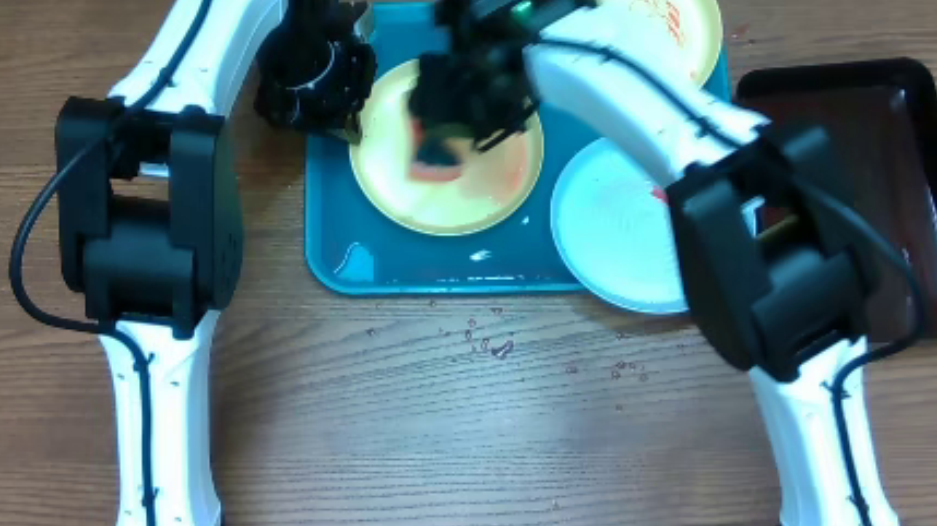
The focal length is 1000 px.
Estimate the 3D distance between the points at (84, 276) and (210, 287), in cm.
7.6
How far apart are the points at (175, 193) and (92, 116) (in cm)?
6.3
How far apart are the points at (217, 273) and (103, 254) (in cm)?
6.6
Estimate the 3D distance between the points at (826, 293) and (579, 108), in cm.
19.5
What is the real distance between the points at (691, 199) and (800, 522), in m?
0.284
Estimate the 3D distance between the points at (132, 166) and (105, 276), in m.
0.068
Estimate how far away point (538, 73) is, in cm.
67.2
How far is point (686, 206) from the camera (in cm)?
52.2
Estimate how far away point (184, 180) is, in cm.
55.4
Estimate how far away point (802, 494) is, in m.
0.643
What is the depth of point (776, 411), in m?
0.603
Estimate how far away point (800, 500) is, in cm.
65.2
